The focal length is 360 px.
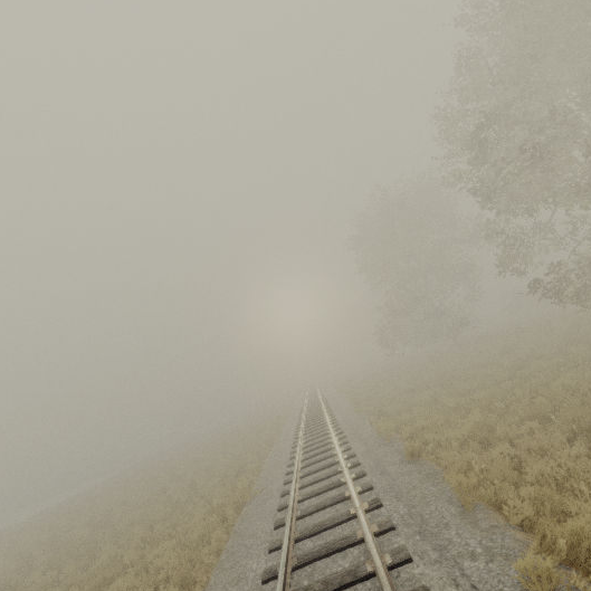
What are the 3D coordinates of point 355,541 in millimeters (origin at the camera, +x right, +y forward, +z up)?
(1036, 6599, -4269)

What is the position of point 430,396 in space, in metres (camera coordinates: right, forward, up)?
(6.31, 17.42, -4.66)

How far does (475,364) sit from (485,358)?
49.3 inches

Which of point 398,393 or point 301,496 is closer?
point 301,496

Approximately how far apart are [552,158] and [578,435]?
10393 millimetres

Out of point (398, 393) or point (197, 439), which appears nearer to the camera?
point (398, 393)

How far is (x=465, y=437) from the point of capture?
33.8ft

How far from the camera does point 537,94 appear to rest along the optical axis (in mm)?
15031

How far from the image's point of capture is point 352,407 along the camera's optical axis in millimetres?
23795

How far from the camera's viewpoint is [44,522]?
27819mm

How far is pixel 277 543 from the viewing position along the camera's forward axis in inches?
304

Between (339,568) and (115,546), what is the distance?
1162cm

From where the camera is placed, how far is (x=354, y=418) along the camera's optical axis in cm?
1943

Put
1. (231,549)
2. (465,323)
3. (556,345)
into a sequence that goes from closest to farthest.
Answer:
(231,549) < (556,345) < (465,323)

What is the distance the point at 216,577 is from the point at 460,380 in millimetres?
14315

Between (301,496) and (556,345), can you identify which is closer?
(301,496)

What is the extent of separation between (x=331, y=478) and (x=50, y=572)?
11.0 metres

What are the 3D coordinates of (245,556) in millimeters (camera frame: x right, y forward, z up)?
(-1129, 8228, -5714)

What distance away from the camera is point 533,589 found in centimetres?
430

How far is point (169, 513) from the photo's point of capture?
50.0 ft

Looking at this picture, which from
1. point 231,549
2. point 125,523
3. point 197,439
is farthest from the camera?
point 197,439

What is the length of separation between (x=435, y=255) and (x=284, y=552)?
32485 mm
